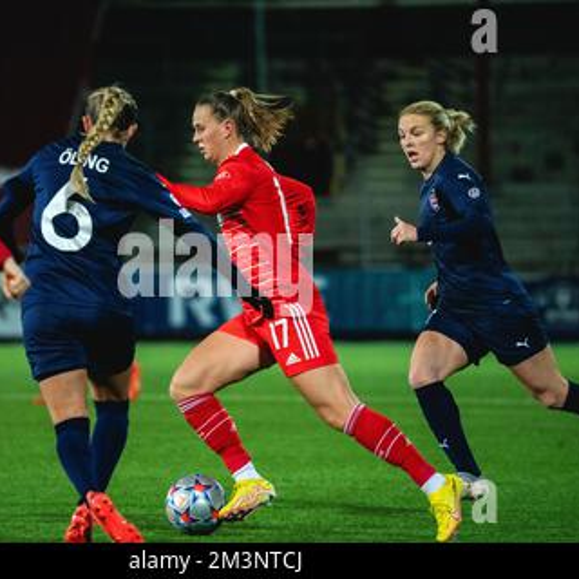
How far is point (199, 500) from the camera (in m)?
15.453
